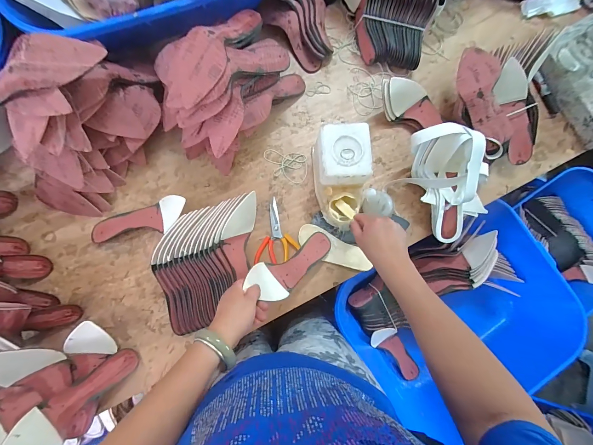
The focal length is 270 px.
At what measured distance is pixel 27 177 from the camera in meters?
0.634

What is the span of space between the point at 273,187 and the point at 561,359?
0.951m

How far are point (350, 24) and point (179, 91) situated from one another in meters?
0.509

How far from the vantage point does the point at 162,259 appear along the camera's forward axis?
553mm

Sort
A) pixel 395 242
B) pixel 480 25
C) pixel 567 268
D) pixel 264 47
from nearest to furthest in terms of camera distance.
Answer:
pixel 395 242, pixel 264 47, pixel 480 25, pixel 567 268

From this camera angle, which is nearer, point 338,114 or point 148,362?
point 148,362

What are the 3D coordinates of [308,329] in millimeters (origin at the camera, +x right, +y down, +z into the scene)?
(29, 253, 641)

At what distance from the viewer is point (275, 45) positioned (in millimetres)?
559

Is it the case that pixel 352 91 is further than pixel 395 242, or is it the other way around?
pixel 352 91

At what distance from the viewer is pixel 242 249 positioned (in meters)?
0.611

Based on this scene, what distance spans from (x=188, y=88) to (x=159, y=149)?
214 mm

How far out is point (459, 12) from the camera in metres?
0.726

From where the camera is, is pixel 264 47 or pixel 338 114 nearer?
pixel 264 47

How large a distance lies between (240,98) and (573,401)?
79.85 inches

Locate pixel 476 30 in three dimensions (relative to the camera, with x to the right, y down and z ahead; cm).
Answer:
(47.8, -50.8, 71.6)

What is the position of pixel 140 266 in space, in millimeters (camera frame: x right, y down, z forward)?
(-357, 101, 618)

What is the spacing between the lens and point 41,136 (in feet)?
1.537

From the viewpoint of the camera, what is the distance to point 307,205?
2.139ft

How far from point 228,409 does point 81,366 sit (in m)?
0.469

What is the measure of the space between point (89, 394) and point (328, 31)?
990mm

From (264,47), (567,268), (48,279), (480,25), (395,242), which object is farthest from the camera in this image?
(567,268)

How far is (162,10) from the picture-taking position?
20.61 inches

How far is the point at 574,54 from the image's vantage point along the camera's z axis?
0.646 m
